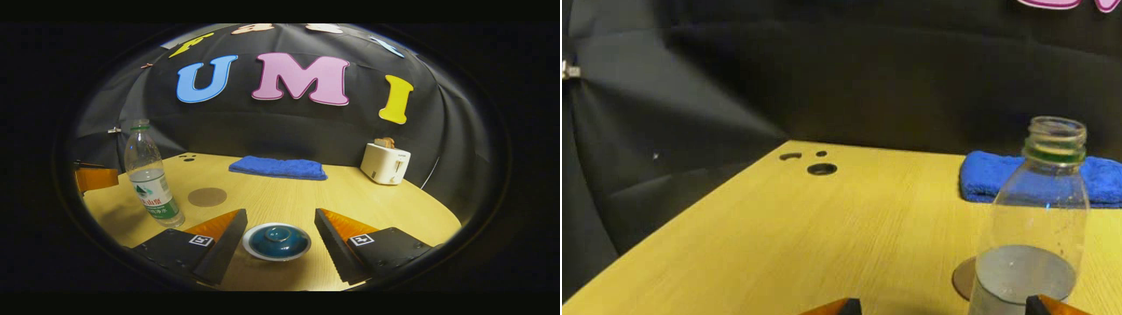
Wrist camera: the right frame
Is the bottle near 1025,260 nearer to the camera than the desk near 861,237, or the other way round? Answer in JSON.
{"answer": "bottle"}
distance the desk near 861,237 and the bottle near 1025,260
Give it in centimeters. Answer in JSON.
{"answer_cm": 29.4}
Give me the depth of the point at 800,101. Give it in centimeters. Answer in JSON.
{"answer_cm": 67.0}
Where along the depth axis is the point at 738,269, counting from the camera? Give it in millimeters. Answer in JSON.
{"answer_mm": 376}
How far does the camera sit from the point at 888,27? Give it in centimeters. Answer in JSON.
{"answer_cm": 53.8}
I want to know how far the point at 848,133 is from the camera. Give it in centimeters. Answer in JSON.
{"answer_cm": 68.5}
